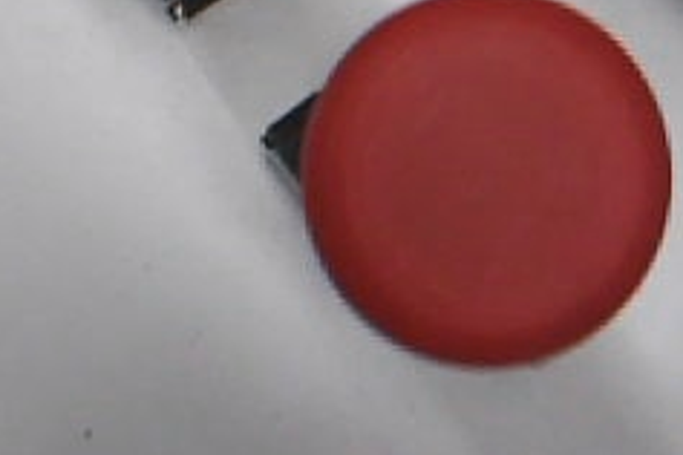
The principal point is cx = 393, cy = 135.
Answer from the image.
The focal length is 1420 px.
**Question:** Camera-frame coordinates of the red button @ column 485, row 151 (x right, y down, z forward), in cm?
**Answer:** (0.9, 0.2, 14.4)

